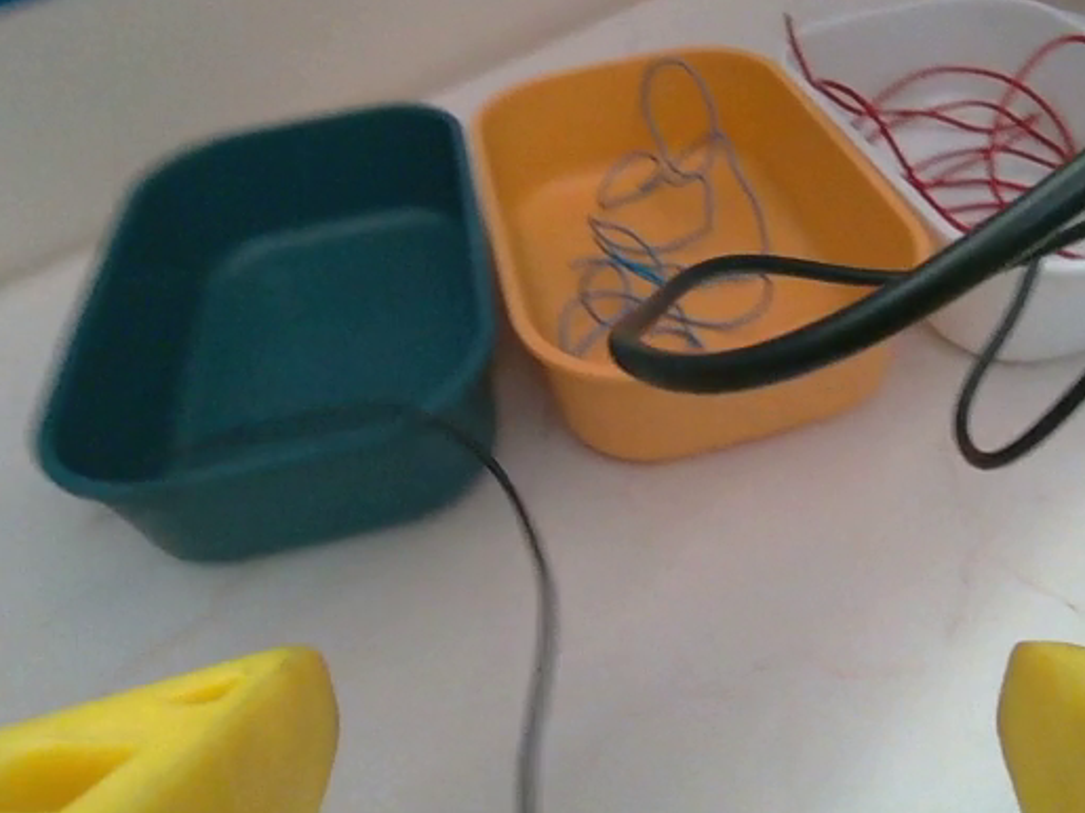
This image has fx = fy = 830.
1. From this vantage point, how far off is the teal bin at (287,316)? [inches] Format: JSON
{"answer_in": 16.5}
2. how far the orange bin at (550,137) from the teal bin at (287,316)
[inches] Format: JSON
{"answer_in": 6.7}
3. Quick check: width of the teal bin at (287,316)? [inches] Format: JSON
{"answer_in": 6.4}
